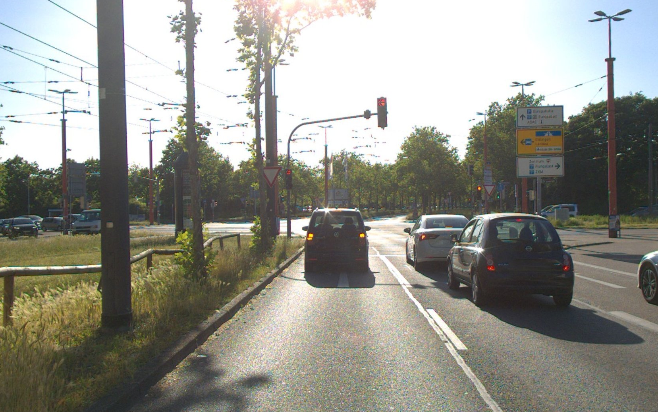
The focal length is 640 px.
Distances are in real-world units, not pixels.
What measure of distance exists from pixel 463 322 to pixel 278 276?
7059 mm

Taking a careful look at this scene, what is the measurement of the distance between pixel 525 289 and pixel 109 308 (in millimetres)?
6420

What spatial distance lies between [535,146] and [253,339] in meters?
25.8

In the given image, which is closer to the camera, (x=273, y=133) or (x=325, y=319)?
(x=325, y=319)

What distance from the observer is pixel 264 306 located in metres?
10.7

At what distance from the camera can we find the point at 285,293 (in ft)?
40.4

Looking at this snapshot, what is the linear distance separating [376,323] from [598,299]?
4732 millimetres

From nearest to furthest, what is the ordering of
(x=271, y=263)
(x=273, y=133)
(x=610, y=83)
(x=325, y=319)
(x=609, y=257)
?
1. (x=325, y=319)
2. (x=271, y=263)
3. (x=609, y=257)
4. (x=610, y=83)
5. (x=273, y=133)

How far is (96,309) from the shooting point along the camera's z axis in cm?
852

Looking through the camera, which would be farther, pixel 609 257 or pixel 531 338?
pixel 609 257

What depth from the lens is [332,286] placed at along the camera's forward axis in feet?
44.4

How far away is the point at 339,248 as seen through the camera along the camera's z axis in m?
16.5

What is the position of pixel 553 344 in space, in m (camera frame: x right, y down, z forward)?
(2.67, 1.56, 7.52)

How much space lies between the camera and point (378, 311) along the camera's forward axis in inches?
396

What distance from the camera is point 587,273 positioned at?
634 inches

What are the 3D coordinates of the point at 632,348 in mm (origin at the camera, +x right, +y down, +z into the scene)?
(3523, 1573, 7327)

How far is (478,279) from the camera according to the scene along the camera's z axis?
35.6 feet

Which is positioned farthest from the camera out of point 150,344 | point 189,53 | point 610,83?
point 610,83

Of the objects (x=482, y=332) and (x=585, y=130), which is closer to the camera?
(x=482, y=332)

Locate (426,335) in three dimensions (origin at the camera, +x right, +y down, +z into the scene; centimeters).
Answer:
(124, 157, 813)

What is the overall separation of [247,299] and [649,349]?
6.18 metres

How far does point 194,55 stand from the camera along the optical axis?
39.6ft

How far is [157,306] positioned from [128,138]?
7.59 ft
